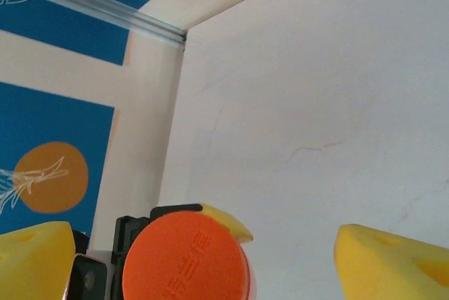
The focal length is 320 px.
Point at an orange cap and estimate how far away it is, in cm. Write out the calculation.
Pixel: (186, 268)
Endpoints: (125, 264), (248, 264)
Apparent size = 248 − 125 = 123 px
Actual size ≈ 5.0 cm
Depth = focal length × actual size ÷ apparent size = 320 × 5.0 ÷ 123 = 13.0 cm
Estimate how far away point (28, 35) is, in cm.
69.1
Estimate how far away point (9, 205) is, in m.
0.66
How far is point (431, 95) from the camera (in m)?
0.32
